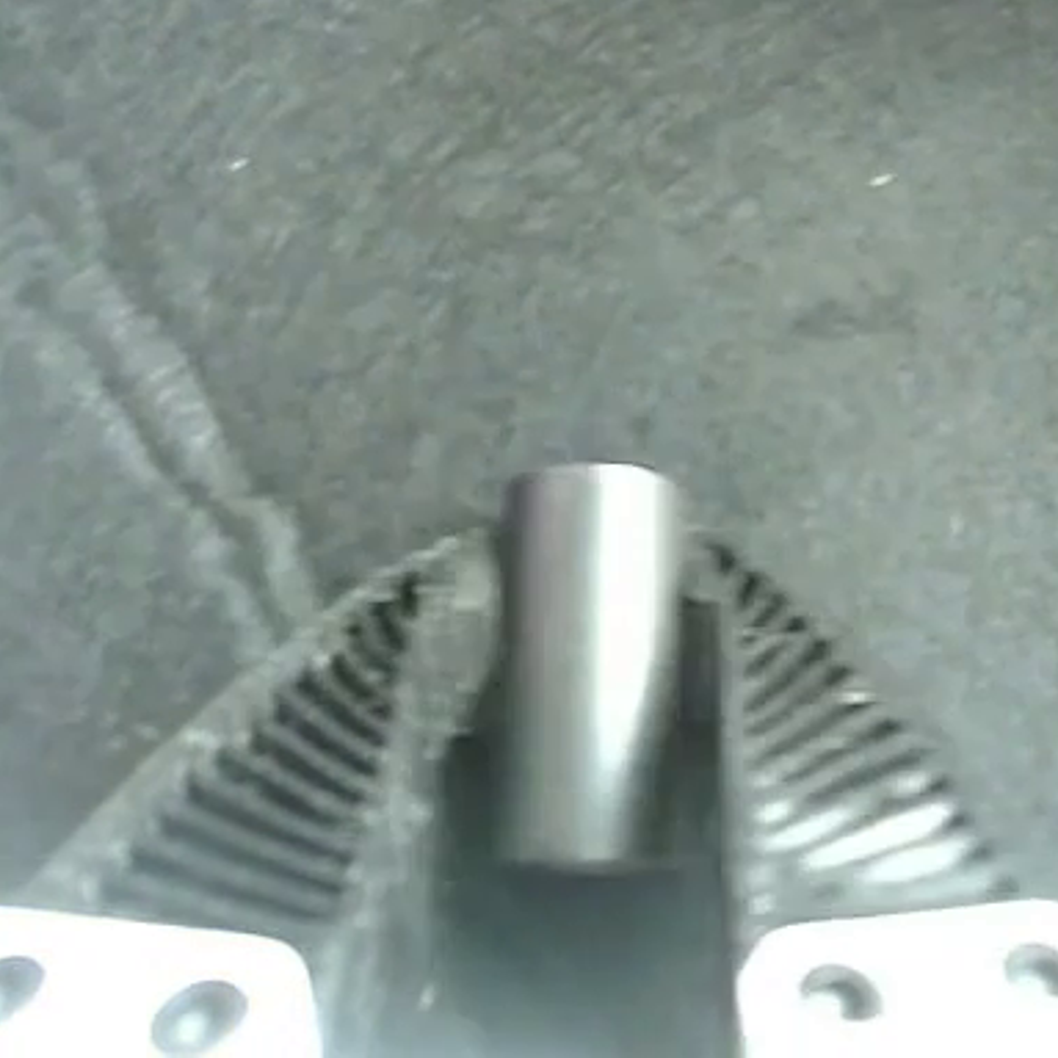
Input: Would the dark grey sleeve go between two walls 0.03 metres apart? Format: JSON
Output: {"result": true}
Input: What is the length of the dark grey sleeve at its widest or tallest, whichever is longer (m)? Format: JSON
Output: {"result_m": 0.033}
